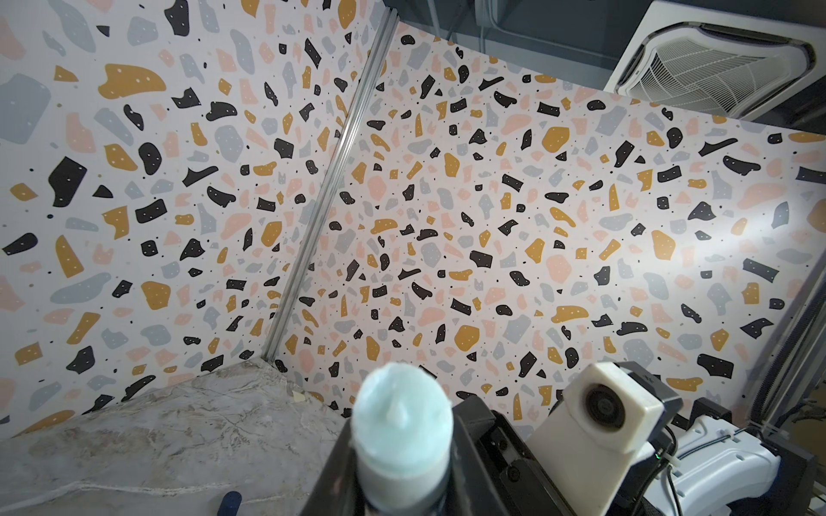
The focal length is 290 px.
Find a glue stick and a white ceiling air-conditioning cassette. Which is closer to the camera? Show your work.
Glue stick: pixel (402, 414), depth ≈ 6.3 cm
White ceiling air-conditioning cassette: pixel (710, 61), depth ≈ 176.3 cm
Comparison: 6.3 < 176.3
Closer to the camera: glue stick
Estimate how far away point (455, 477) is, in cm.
7.1
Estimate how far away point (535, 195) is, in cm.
69.5
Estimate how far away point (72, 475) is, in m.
0.383
